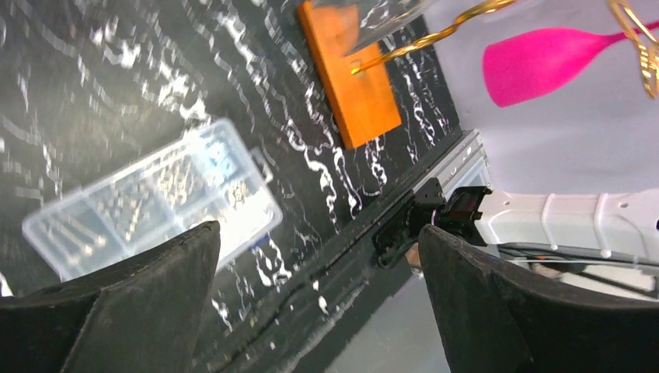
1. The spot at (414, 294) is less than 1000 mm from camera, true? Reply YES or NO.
YES
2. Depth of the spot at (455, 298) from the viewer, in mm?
It's about 109 mm away.
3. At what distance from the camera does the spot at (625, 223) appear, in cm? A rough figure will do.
It's roughly 34 cm from the lens.
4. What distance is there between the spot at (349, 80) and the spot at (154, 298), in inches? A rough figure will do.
They're about 18 in apart.
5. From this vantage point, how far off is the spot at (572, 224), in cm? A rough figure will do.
38 cm, roughly.
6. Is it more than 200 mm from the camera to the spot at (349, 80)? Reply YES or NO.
YES
